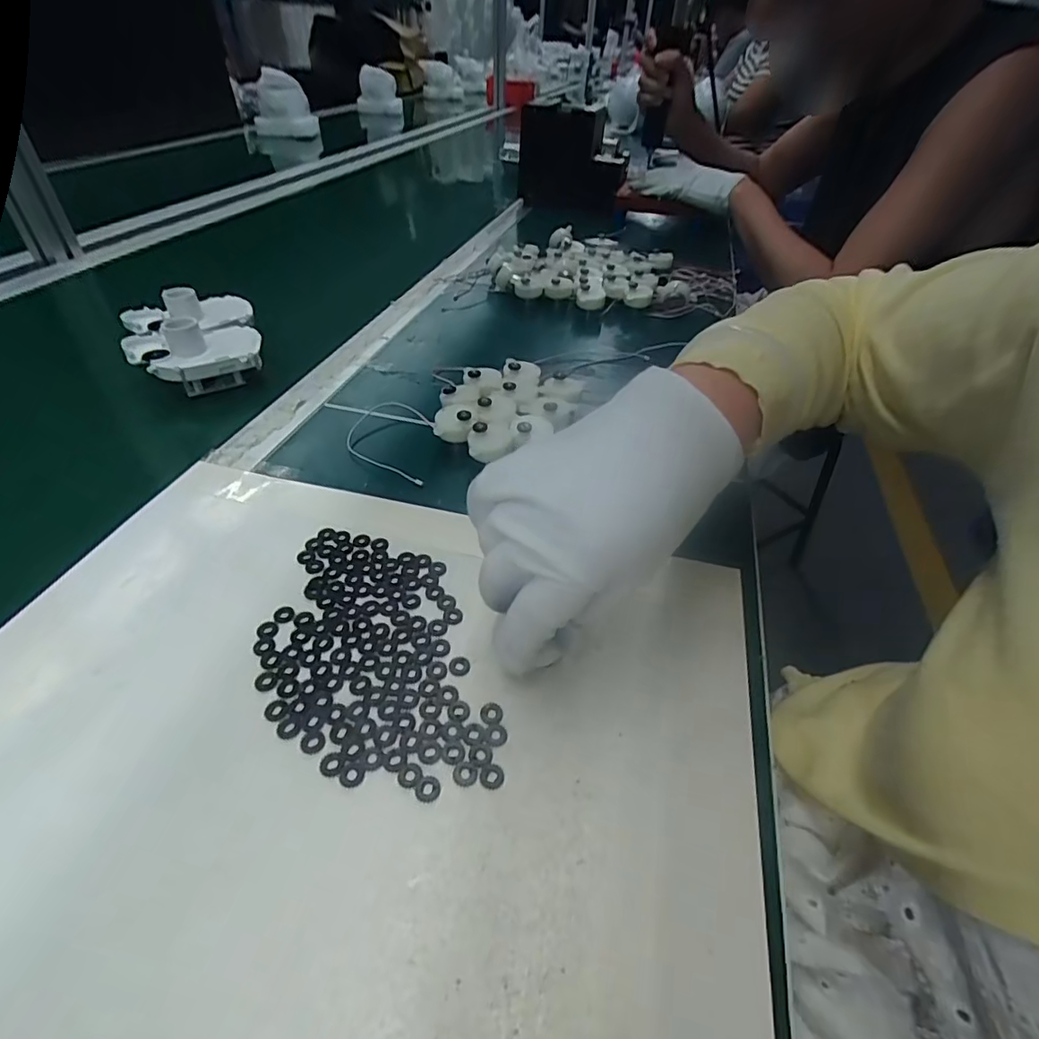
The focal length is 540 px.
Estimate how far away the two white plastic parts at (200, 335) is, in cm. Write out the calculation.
Edges: (120, 342), (263, 342)
Actual span ≈ 12.8 cm
Apparent span = 263 − 120 = 143 px
Distance = focal length × actual span ÷ apparent span = 540 × 12.8 ÷ 143 = 48.3 cm
